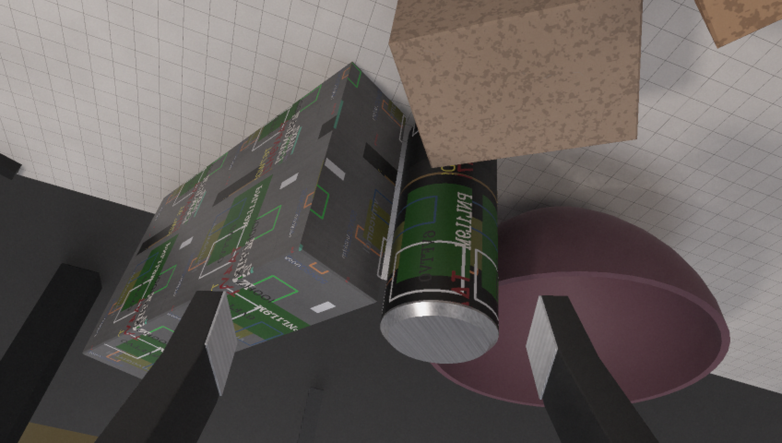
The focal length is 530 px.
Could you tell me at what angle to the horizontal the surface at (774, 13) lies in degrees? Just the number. 0
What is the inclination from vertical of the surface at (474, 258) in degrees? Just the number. 0
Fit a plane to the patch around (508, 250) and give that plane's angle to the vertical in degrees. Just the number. 14
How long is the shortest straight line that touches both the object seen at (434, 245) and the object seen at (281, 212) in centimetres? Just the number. 0.6
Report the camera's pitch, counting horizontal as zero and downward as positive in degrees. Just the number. 39
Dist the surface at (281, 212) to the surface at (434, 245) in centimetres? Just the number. 7.0
